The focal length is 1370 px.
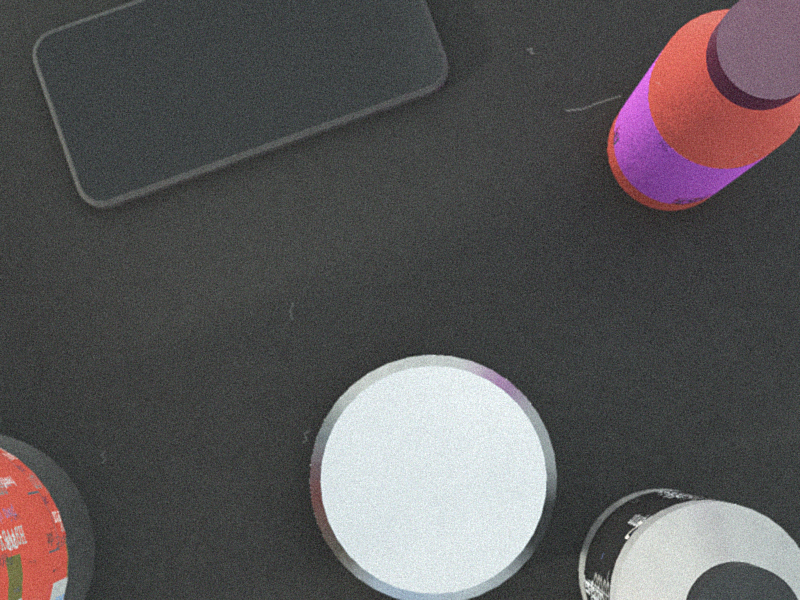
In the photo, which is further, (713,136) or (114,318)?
(114,318)

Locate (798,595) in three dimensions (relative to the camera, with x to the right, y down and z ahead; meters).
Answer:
(0.117, 0.086, 0.400)

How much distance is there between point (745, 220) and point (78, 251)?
24.8cm

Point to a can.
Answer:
(433, 479)

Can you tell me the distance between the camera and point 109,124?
1.655 feet

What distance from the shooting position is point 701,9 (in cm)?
51.7

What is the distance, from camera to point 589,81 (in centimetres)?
51.4

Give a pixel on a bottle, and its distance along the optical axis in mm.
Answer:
[710, 105], 394 mm

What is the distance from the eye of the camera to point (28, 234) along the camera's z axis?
0.509 meters

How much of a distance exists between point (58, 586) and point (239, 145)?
169 millimetres

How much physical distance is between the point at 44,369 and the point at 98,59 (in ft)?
0.382

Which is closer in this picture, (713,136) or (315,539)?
(713,136)

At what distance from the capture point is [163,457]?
502 millimetres

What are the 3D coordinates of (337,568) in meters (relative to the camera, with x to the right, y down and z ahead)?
(-0.023, 0.098, 0.498)

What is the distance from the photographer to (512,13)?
20.34 inches

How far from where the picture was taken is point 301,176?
20.12 inches

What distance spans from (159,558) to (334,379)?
0.091 m

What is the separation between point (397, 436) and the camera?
467mm
